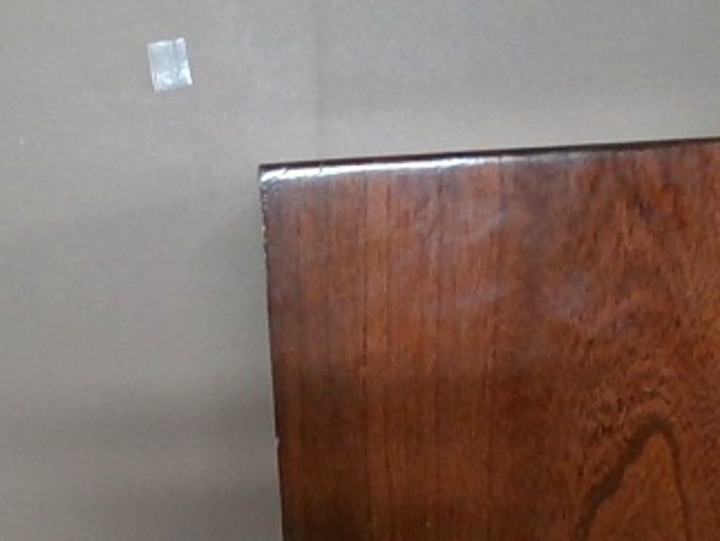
closer: the surface at <121, 419> or the surface at <660, 356>: The surface at <660, 356>.
the surface at <159, 452>–the surface at <157, 296> distance: 10.3 centimetres.
distance camera to the surface at <157, 296>: 54.9 centimetres.
direct distance the surface at <660, 356>–the surface at <575, 327>: 3.8 centimetres.
the surface at <99, 258> camera depth: 54.5 centimetres.
the surface at <159, 452> behind the surface at <575, 327> (depth): 19.5 centimetres.
real distance the surface at <423, 340> to the surface at <99, 258>: 27.2 centimetres.
the surface at <423, 340> depth: 35.5 centimetres.
